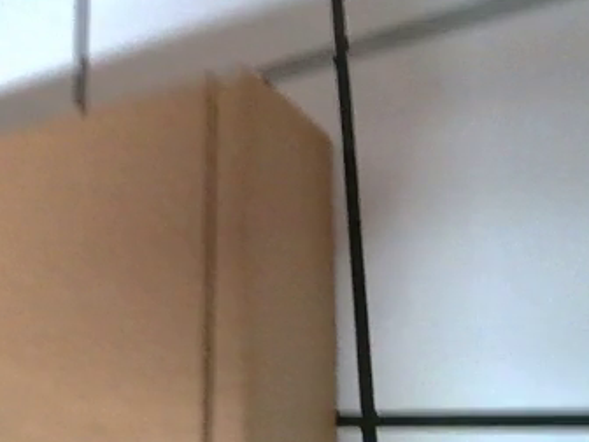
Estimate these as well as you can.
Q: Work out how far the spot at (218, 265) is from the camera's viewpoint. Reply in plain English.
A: The camera sees the spot at (218, 265) at a depth of 14.8 centimetres.
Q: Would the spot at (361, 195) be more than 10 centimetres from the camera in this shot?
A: Yep.
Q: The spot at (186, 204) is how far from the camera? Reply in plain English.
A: The spot at (186, 204) lies at roughly 15.4 centimetres from the camera.
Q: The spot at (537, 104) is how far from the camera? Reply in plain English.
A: The spot at (537, 104) sits 17.4 centimetres from the camera.
